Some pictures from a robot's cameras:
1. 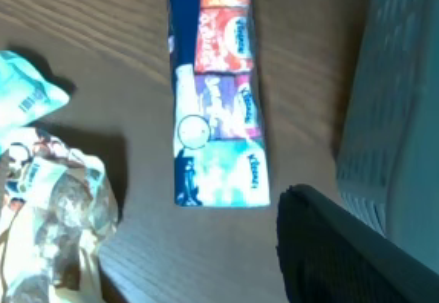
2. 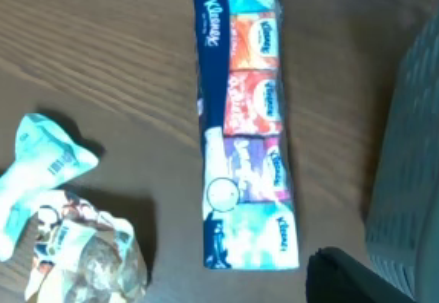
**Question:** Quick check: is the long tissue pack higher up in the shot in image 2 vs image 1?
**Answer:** no

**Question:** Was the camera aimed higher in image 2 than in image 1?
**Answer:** yes

